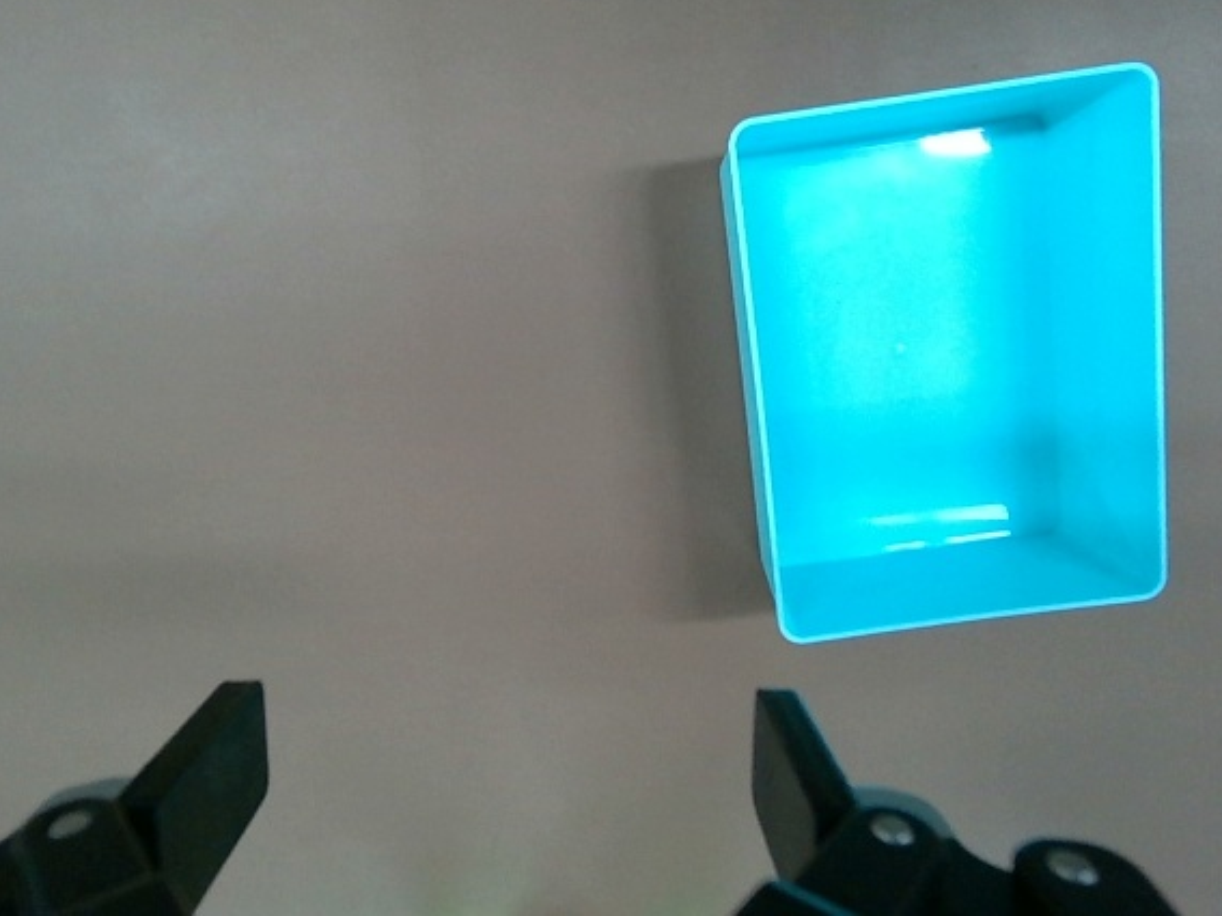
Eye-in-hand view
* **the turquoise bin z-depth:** 57.8 cm
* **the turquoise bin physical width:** 24.6 cm
